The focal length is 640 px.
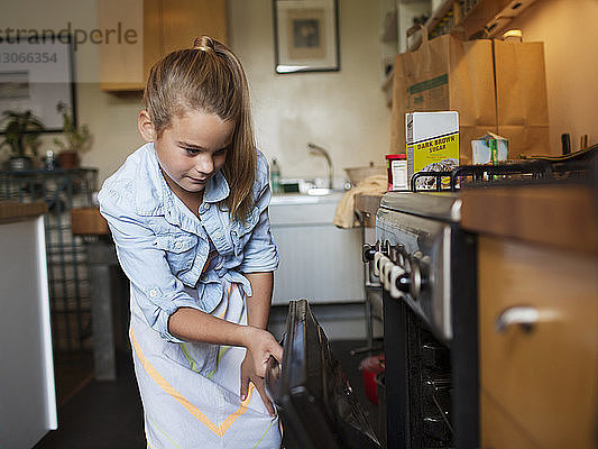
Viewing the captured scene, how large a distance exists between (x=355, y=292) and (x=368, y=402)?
3.55 ft

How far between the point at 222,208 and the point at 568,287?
0.97 metres

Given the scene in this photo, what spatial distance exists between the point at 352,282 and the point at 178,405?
7.35 ft

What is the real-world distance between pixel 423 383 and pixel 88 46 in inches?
141

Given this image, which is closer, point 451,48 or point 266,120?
point 451,48

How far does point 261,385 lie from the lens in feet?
4.39

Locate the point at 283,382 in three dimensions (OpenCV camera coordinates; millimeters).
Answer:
(-19, 187, 765)

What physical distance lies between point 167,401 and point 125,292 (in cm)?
249

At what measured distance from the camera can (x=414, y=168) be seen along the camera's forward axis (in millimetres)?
1414

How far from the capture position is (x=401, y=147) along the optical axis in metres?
2.23

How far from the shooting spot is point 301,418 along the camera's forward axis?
2.48 ft

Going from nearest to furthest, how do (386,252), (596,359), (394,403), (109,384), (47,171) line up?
(596,359), (386,252), (394,403), (109,384), (47,171)

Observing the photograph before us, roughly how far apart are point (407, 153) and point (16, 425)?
138cm

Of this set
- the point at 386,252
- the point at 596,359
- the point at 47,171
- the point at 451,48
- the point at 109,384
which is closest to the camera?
the point at 596,359

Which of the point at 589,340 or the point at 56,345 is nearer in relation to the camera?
the point at 589,340

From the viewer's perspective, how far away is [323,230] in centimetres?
343

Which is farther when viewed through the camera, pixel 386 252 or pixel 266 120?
pixel 266 120

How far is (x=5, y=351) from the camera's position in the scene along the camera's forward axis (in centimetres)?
186

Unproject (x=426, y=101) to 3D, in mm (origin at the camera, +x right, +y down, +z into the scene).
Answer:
(401, -385, 2009)

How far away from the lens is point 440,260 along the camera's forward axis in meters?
0.65

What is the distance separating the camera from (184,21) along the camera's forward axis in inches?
149

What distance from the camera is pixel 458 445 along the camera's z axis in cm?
69

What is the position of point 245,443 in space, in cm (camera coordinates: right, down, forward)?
(-11, 45, 132)
